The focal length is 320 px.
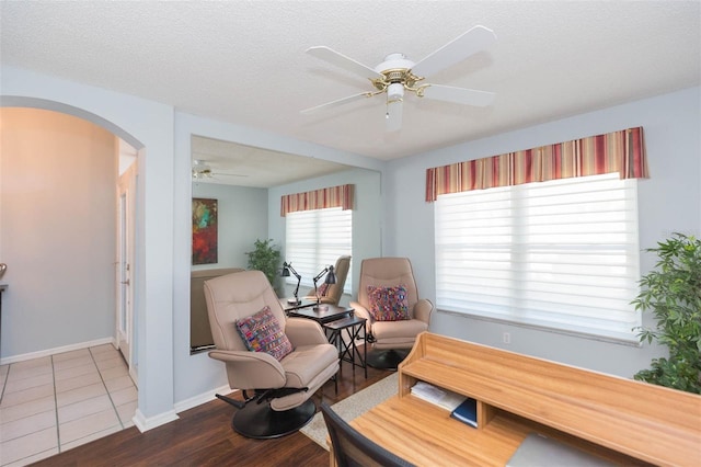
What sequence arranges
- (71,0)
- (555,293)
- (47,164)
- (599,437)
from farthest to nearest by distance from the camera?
1. (47,164)
2. (555,293)
3. (71,0)
4. (599,437)

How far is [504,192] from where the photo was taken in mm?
3416

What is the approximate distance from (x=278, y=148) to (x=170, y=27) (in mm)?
1738

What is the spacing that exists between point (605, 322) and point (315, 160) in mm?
3258

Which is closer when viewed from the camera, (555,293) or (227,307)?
(227,307)

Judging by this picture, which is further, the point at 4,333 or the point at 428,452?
the point at 4,333

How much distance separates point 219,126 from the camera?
9.59 ft

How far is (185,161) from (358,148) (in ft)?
6.47

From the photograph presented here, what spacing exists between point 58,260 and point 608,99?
598 centimetres

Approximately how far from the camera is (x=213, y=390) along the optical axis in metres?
2.80

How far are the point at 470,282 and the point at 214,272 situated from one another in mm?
2761

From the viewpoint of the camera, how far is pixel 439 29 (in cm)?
164

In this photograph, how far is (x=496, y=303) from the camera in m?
3.45

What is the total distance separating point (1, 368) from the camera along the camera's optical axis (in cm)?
337

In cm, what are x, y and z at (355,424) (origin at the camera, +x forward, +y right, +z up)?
(126, 2, -76)

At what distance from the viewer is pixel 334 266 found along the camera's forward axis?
152 inches

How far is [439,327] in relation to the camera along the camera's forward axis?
152 inches

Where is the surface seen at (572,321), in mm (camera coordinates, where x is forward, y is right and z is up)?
(2965, 2080, -827)

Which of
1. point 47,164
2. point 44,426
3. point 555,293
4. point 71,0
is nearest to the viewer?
point 71,0

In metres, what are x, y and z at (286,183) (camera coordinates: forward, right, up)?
(3.60, -0.73, 0.57)

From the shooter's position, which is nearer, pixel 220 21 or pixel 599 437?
pixel 599 437

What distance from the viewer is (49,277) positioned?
3.79 meters

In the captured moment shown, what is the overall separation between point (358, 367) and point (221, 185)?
2.35m
